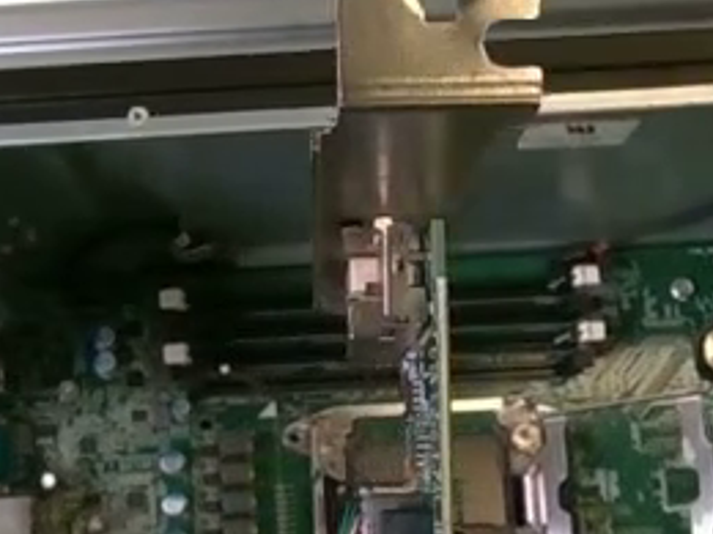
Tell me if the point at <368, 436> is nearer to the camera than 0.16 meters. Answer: No.
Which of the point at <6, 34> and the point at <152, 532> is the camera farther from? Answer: point at <6, 34>
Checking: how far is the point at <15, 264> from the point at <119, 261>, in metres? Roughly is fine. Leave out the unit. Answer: 0.04
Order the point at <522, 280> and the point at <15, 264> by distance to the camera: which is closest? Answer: point at <15, 264>
